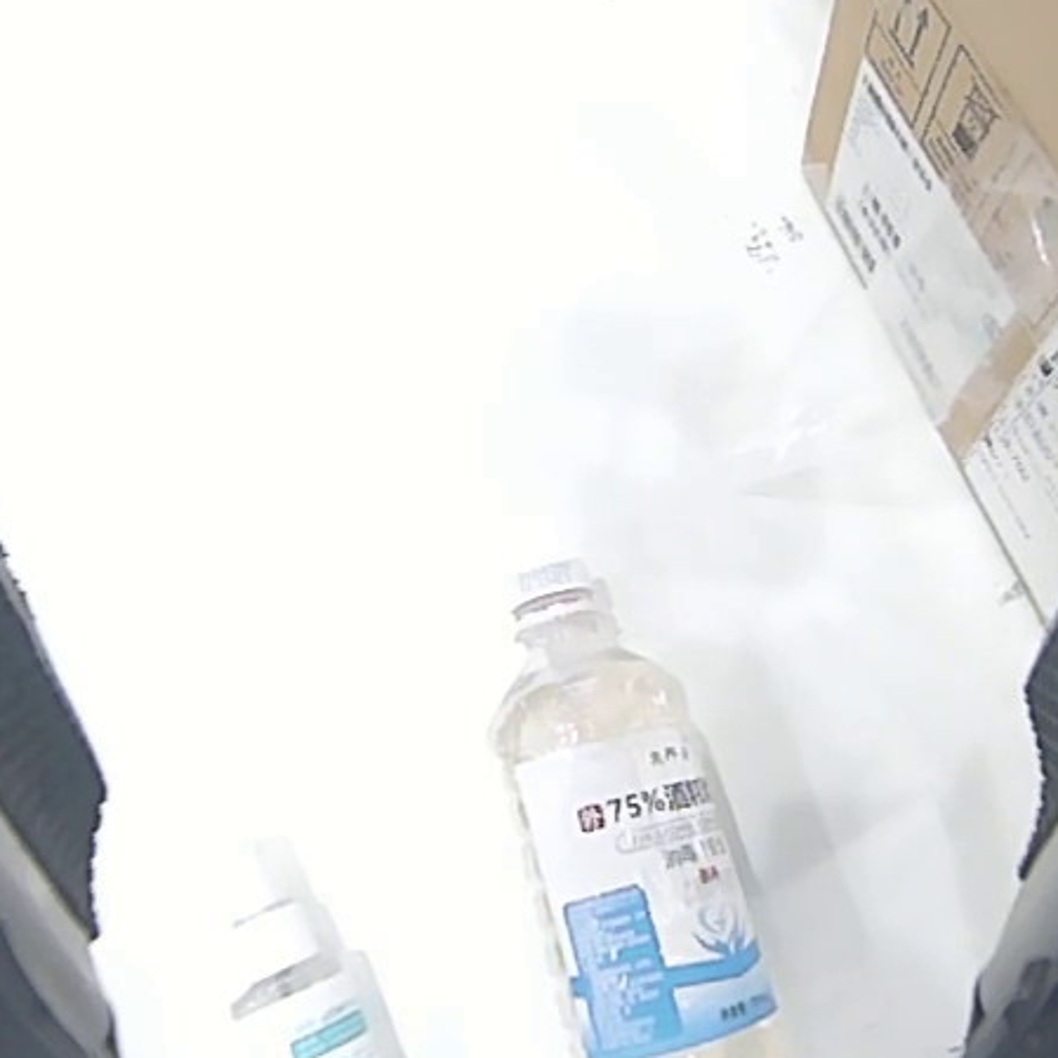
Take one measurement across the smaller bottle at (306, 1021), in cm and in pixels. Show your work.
True size ≈ 4.3 cm
Edge pixels: (248, 1044), (378, 994)
Size in the image = √((378 - 248)² + (1044 - 994)²) = 139 px
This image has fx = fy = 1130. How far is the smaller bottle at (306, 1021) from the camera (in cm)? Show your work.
Distance from the camera = focal length × true size / size in the image = 1130 × 4.3 / 139 = 35.0 cm
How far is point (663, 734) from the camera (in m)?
0.35
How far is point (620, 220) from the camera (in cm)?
47.3
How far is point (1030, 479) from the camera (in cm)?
36.9
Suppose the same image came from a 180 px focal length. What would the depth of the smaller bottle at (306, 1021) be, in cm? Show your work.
Distance from the camera = focal length × true size / size in the image = 180 × 4.3 / 139 = 5.6 cm
